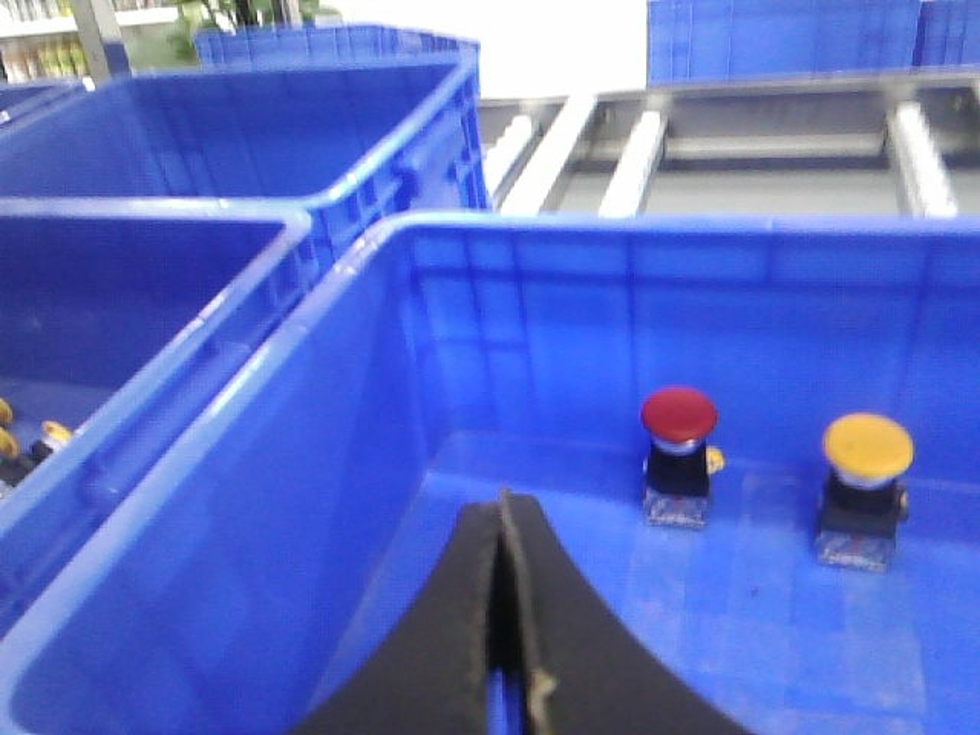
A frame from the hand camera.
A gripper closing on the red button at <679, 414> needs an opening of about 1.5 inches.
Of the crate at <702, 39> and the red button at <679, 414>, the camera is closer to the red button.
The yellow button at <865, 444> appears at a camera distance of 14.2 inches.
